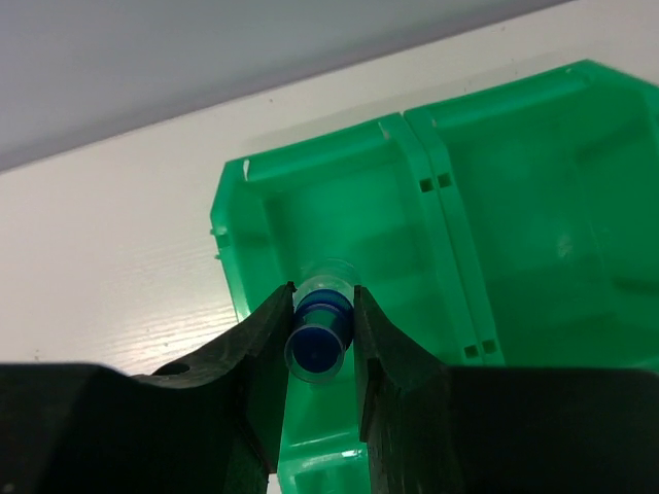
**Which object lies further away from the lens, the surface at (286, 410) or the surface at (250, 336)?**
the surface at (286, 410)

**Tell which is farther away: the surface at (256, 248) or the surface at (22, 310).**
the surface at (22, 310)

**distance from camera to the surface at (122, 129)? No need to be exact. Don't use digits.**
thirty-one centimetres

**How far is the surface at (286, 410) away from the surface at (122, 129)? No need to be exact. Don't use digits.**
twenty-four centimetres

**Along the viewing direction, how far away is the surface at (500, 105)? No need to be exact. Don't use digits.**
twenty-four centimetres

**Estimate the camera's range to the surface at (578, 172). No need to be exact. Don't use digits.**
twenty-seven centimetres

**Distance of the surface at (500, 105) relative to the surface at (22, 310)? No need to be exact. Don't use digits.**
thirty-seven centimetres

